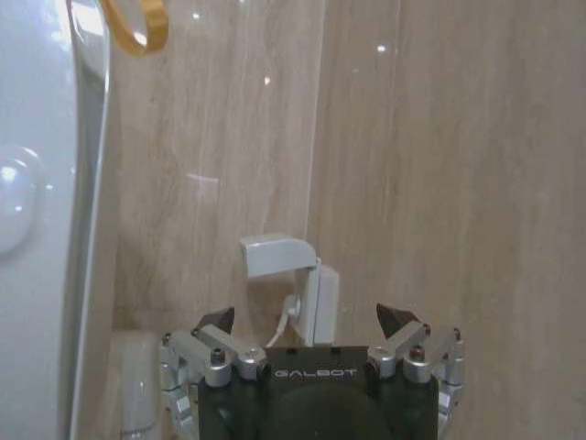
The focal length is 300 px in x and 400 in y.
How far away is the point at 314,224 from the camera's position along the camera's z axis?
0.49 meters

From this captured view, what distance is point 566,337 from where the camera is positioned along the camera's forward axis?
18.1cm

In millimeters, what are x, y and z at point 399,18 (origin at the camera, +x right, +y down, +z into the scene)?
(135, -198, 374)

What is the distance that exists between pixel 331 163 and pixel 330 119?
0.06 metres

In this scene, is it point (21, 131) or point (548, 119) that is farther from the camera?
point (548, 119)

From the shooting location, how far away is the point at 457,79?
27.9cm

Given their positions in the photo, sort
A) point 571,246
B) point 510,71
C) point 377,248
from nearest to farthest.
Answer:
point 571,246
point 510,71
point 377,248

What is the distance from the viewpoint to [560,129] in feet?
0.64

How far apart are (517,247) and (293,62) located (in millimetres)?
399

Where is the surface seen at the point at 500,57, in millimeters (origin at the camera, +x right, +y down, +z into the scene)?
(170, -103, 239)

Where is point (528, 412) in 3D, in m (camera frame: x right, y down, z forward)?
(0.160, 0.096, 0.197)

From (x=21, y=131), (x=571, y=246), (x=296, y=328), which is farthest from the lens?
(x=296, y=328)

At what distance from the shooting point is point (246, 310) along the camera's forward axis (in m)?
0.44

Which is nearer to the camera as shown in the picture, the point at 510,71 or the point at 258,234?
the point at 510,71

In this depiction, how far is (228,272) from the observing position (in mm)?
439

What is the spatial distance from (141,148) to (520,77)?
43.5 centimetres

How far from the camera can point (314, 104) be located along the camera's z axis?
1.660 feet

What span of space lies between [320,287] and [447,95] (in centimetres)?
24.0

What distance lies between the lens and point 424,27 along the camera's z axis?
32.9 cm

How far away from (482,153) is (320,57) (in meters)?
0.34

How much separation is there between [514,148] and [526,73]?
0.138 ft

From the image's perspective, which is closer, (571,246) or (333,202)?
(571,246)

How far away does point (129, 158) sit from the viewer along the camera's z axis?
407 millimetres
